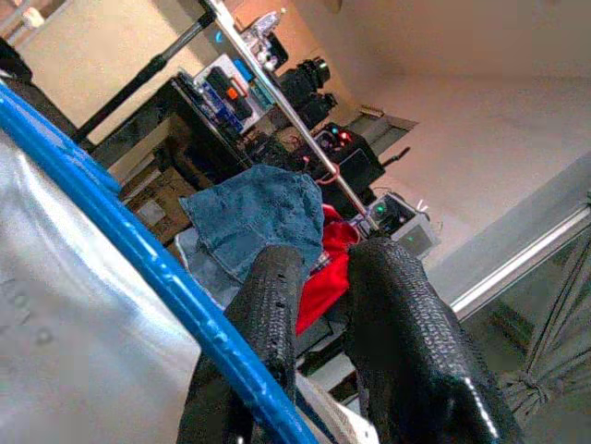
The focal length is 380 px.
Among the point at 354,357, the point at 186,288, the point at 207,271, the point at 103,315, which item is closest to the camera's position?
the point at 186,288

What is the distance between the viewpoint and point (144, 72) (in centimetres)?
88.6

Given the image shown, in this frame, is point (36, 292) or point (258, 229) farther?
point (258, 229)

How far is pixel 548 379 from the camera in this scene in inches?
50.42

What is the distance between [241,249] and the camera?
922mm

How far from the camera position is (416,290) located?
0.228 ft

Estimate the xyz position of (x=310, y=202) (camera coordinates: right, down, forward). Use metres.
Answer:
(0.036, -0.045, 0.951)

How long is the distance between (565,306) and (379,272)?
5.280 feet

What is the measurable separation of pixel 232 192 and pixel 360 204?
35.0 centimetres

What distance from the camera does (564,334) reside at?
1.31 metres

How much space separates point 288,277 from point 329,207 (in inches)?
37.68

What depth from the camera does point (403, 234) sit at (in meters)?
1.59

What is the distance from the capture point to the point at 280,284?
2.88 inches

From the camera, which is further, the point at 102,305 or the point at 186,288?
the point at 102,305

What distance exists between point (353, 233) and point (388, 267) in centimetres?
90.5

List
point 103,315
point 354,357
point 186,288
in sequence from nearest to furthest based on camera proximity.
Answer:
point 186,288
point 354,357
point 103,315

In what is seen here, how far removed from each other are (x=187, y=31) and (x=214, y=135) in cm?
44.6

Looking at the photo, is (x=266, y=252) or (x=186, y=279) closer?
(x=186, y=279)

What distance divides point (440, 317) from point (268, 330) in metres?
0.03

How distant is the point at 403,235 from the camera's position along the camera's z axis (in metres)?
1.59

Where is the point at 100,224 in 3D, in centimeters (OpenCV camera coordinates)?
(-2.7, 0.1, 5.2)

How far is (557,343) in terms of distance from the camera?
1.31 metres

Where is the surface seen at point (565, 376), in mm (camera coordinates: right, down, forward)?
(907, 526, 1256)
